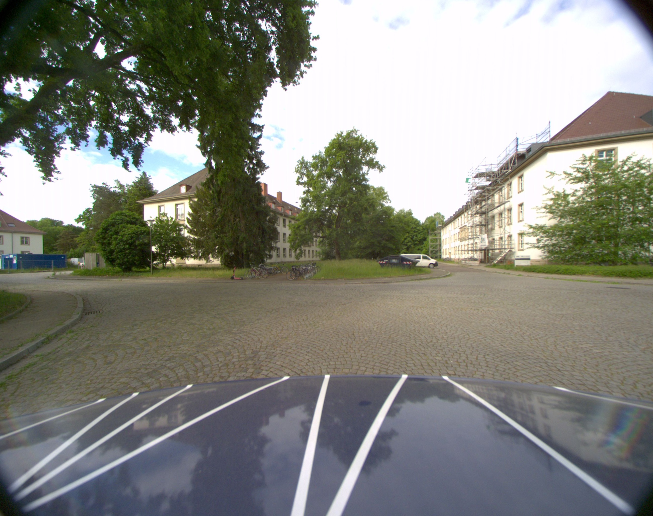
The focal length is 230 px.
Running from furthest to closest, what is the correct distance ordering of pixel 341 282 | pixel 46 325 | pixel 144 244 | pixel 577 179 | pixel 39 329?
pixel 144 244 → pixel 577 179 → pixel 341 282 → pixel 46 325 → pixel 39 329

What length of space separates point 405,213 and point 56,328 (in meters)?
64.0

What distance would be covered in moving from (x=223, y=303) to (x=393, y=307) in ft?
20.3

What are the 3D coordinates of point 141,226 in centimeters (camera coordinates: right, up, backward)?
(-2023, 372, -2497)

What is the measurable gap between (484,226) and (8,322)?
155 ft

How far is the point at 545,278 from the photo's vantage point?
16457 millimetres

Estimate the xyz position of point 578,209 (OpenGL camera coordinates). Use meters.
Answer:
(19.32, 3.95, -17.70)

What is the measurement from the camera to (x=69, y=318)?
6.91 meters

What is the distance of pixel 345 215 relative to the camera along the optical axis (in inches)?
1353

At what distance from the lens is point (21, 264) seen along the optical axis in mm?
39261

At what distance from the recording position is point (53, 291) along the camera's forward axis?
45.6 feet

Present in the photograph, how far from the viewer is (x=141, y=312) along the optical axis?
781 centimetres

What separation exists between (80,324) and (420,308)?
10128 millimetres

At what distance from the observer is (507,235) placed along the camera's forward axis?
31.4 m

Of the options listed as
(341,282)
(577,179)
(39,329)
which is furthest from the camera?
(577,179)

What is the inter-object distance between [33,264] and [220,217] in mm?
44412

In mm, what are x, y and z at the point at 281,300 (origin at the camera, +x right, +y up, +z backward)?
(-1823, -1575, -9072)

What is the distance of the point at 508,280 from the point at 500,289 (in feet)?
17.4

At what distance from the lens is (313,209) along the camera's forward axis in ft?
131

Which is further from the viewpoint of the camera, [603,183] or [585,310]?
[603,183]

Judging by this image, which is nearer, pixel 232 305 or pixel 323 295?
pixel 232 305

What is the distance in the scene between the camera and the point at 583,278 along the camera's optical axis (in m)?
14.9

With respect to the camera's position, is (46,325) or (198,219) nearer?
(46,325)
